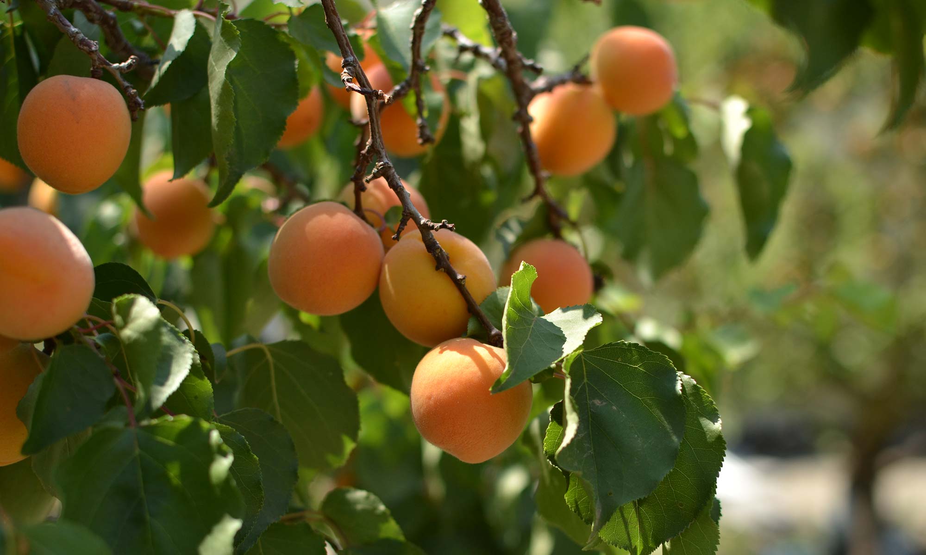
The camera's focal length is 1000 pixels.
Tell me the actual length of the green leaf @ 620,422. The longest visible dimension of the green leaf @ 620,422 is 2.6 inches.
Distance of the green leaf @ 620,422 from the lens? In camera coordinates, the green leaf @ 620,422 has a depth of 13.6 inches.
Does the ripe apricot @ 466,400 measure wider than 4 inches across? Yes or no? No
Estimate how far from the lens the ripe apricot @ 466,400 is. The distance from the camera to the ripe apricot @ 466,400 is 13.9 inches.
